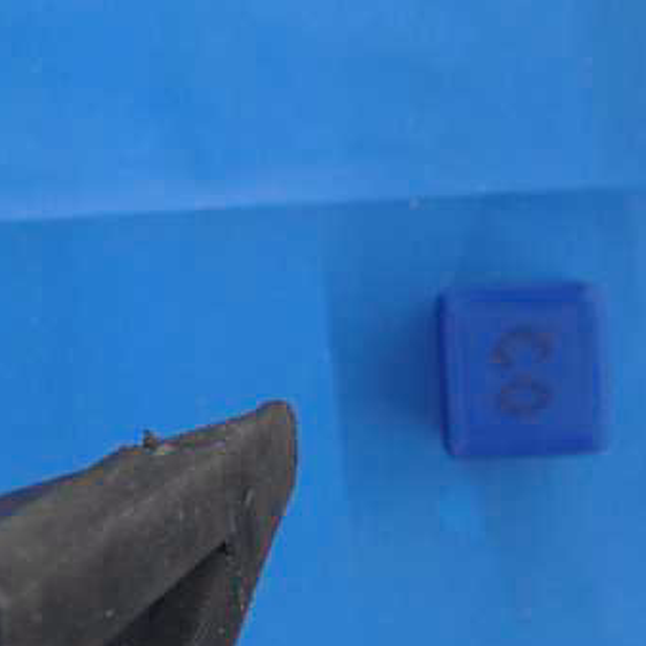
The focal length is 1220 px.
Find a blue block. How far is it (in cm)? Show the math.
Location: (524, 369)
Edge pixels: (517, 284), (524, 455)
Apparent size = √((524 − 517)² + (455 − 284)²) = 171 px
Actual size ≈ 4.1 cm
Depth = focal length × actual size ÷ apparent size = 1220 × 4.1 ÷ 171 = 29.3 cm
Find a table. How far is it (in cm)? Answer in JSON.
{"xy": [178, 88], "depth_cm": 31.9}
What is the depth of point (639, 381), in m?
0.328
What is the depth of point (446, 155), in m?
0.322
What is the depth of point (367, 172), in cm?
32.2
